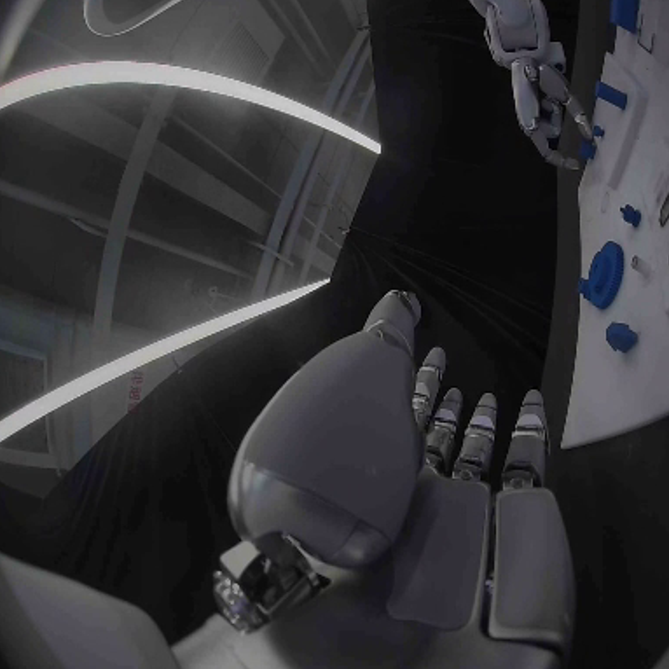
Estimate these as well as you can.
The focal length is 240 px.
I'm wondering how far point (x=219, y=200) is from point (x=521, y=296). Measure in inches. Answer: approx. 83.5 in
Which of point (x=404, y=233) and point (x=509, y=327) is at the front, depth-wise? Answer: point (x=509, y=327)
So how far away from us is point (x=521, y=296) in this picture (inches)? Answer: approx. 31.9 in
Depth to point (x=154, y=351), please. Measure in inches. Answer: approx. 47.5 in
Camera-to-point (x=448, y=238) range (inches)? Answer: approx. 41.3 in
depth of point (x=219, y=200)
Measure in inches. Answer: approx. 68.8 in
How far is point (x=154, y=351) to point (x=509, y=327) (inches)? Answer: approx. 70.6 in
